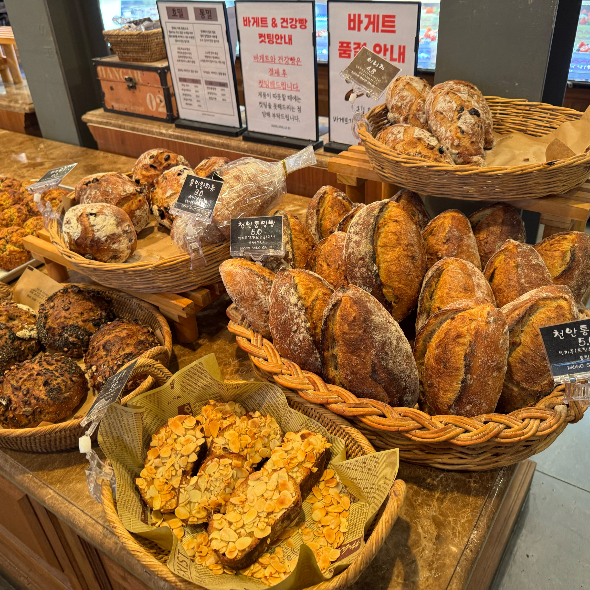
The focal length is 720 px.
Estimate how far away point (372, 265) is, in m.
1.104
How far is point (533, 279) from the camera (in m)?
1.075
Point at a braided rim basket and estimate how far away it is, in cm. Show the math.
Pixel: (413, 422)
Edges: (230, 330), (548, 445)
Size in pixels = √((548 − 230)² + (445 − 330)²) = 338 px
Physical size ≈ 44.3 cm
Depth = focal length × physical size / size in pixels = 720 × 44.3 / 338 = 94.4 cm
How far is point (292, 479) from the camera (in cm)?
92.3
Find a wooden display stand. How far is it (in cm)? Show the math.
Pixel: (163, 301)
Edges: (24, 246), (196, 312)
Size in pixels = √((196 − 24)² + (312 − 246)²) = 184 px
Physical size ≈ 33.2 cm
Depth = focal length × physical size / size in pixels = 720 × 33.2 / 184 = 129.9 cm
